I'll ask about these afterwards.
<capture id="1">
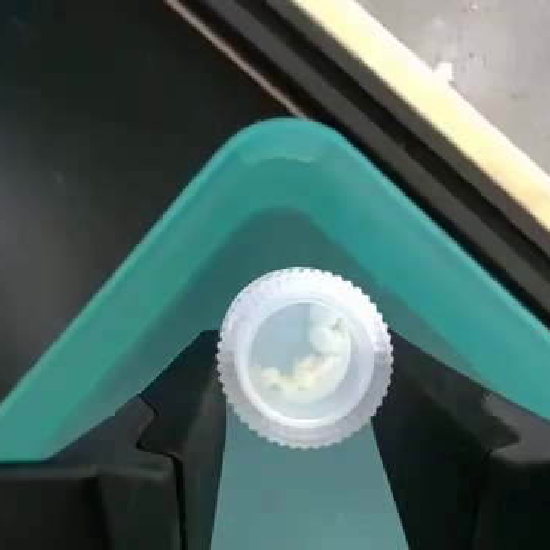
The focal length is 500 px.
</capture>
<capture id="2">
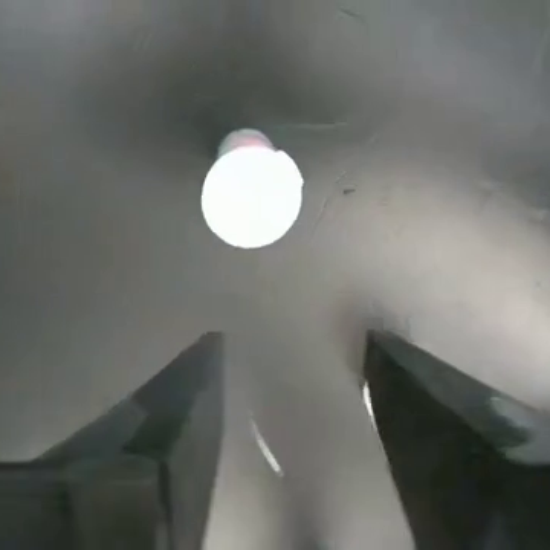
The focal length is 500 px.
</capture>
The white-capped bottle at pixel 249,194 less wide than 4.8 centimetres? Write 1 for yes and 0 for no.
1
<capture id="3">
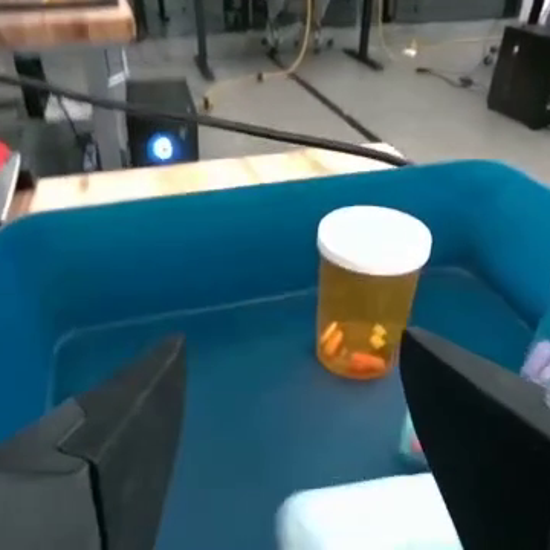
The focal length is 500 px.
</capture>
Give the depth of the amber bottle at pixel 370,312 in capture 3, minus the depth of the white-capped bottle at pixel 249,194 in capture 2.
7.8 centimetres
